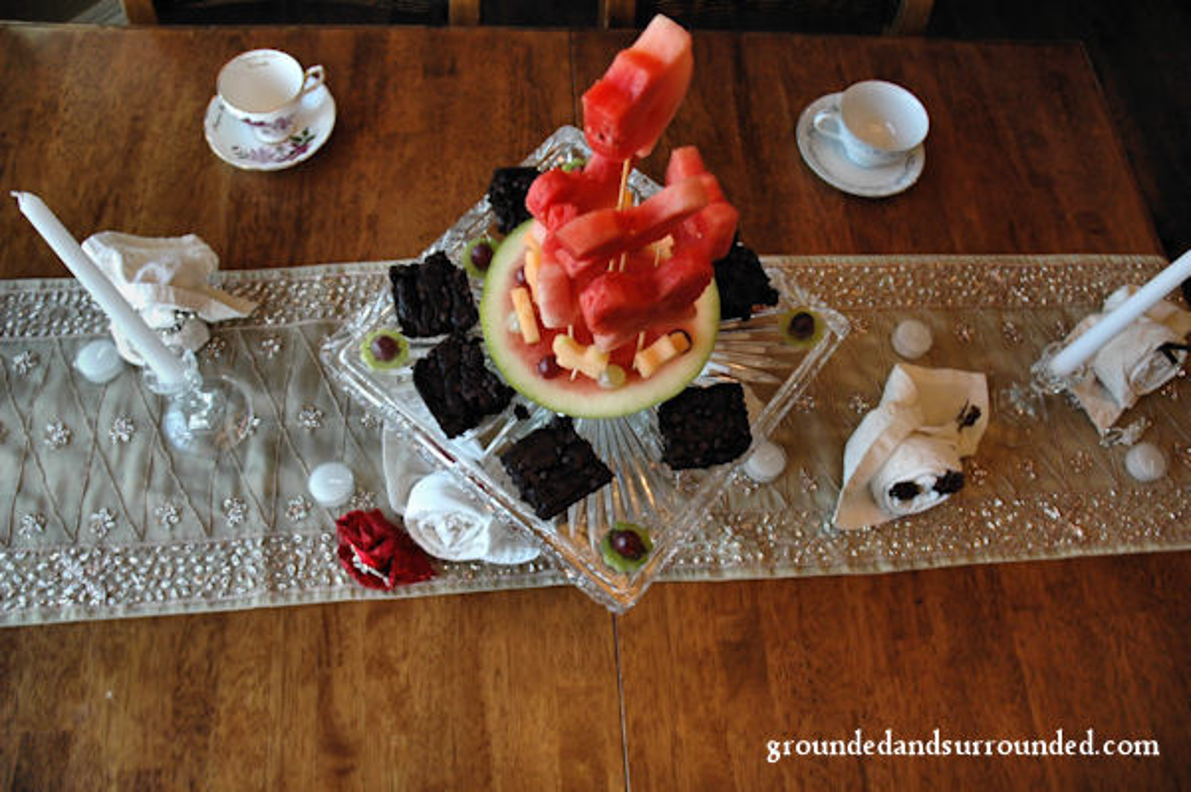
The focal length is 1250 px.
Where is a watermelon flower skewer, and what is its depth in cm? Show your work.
Pixel: (620, 251)
Edges: (584, 413), (667, 20)
Size in pixels = √((667 − 584)² + (413 − 20)²) = 402 px
True size ≈ 30.6 cm
Distance = focal length × true size / size in pixels = 1250 × 30.6 / 402 = 95.1 cm
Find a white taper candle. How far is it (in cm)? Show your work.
Pixel: (102, 290)
Edges: (14, 191), (181, 382)
Size in pixels = √((181 − 14)² + (382 − 191)²) = 254 px
True size ≈ 21.4 cm
Distance = focal length × true size / size in pixels = 1250 × 21.4 / 254 = 105.3 cm
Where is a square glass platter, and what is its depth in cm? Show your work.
Pixel: (608, 437)
Edges: (330, 374), (771, 429)
Size in pixels = √((771 − 330)² + (429 − 374)²) = 444 px
True size ≈ 39.9 cm
Distance = focal length × true size / size in pixels = 1250 × 39.9 / 444 = 112.3 cm
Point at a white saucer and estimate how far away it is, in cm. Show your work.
Pixel: (266, 153)
Edges: (207, 143), (334, 126)
Size in pixels = √((334 − 207)² + (143 − 126)²) = 128 px
True size ≈ 14.1 cm
Distance = focal length × true size / size in pixels = 1250 × 14.1 / 128 = 137.7 cm
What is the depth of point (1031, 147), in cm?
146.9
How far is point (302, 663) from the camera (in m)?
1.150
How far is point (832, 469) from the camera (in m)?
1.259
